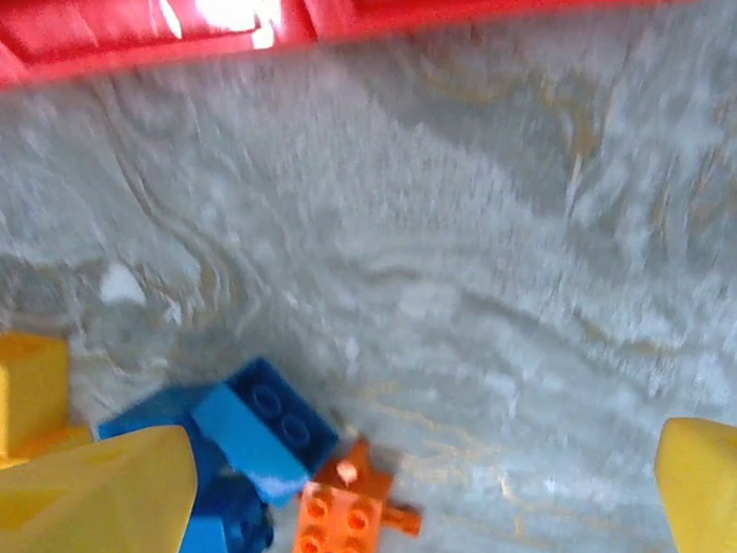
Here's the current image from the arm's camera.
<question>What is the lateral distance, with direction, from the gripper tips to the orange lego @ (347, 508)?</question>
<answer>0.028 m to the left</answer>
<question>How far left or right of the fingertips is the blue brick @ (270, 433)?</question>
<answer>0.054 m to the left</answer>
<question>Along the approach direction, how far must the gripper still advance to reach the orange lego @ (347, 508)?</question>
<answer>0.077 m</answer>
<question>remaining end effector advance to the blue brick @ (270, 433)?</question>
<answer>0.081 m</answer>
<question>In the image seen by the wrist camera, must the arm shift upward or downward to aim at the orange lego @ (347, 508)?</question>
<answer>Down</answer>
